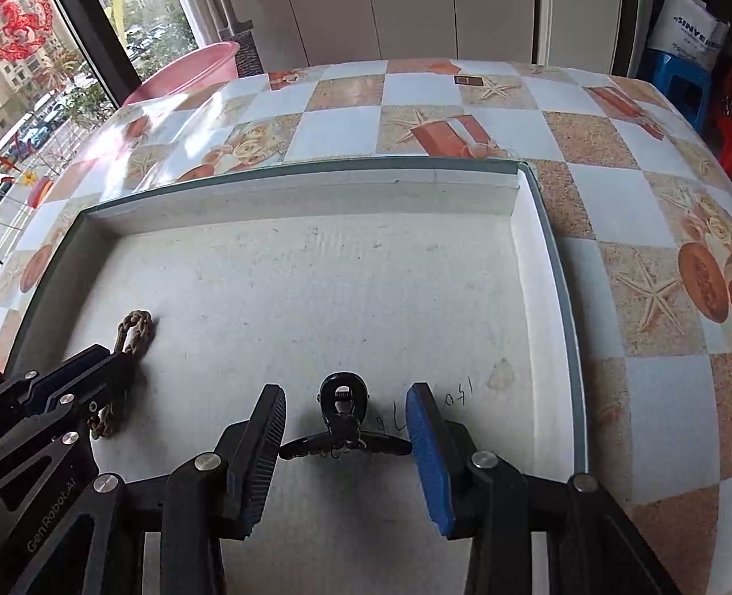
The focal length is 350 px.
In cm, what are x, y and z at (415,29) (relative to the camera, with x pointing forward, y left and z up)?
(100.0, -19.5, 96.8)

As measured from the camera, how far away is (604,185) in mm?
179

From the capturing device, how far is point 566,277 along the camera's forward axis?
152 millimetres

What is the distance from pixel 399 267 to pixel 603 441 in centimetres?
12.1

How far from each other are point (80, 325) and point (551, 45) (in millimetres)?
1362

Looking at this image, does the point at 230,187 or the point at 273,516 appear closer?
the point at 273,516

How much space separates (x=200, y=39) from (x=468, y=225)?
147.9cm

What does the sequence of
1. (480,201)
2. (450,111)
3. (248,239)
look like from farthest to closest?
(450,111), (248,239), (480,201)

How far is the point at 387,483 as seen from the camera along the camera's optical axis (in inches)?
4.52

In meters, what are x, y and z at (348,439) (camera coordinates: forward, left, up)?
(0.111, 0.006, -0.047)

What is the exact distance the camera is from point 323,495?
115 millimetres

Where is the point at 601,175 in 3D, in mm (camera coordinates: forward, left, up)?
(183, -155, 80)

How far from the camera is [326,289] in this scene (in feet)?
0.535

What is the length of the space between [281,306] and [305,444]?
0.070 meters

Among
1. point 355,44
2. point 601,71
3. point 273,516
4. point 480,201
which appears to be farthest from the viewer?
point 355,44

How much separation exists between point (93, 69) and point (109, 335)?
3.736 ft

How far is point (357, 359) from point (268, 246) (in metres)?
0.082

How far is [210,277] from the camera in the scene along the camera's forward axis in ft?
0.582

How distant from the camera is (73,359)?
0.415 feet

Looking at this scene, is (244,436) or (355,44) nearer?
(244,436)

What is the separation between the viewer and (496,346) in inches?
5.45

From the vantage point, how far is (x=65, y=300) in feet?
0.590
